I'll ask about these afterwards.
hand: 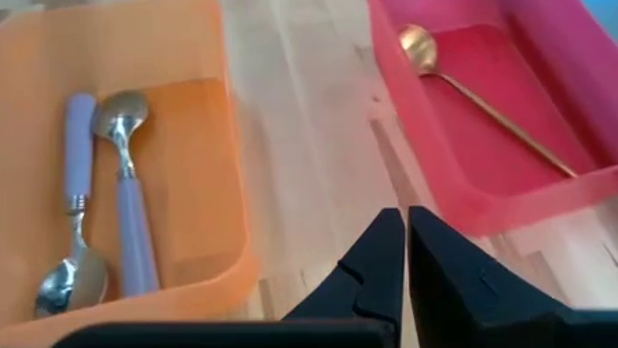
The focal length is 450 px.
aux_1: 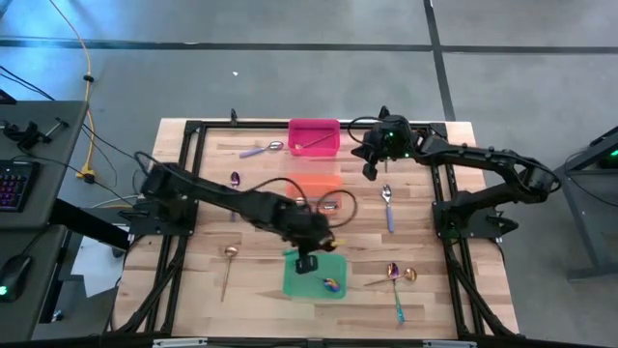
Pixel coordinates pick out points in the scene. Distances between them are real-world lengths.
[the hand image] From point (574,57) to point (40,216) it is 0.338 meters.
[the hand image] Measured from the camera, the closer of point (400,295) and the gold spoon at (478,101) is point (400,295).
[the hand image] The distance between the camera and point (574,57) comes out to 0.268 meters.
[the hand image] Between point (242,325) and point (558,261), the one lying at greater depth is point (558,261).
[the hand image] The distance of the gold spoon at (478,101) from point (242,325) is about 0.293 meters.
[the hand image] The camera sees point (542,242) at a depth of 0.251 meters.
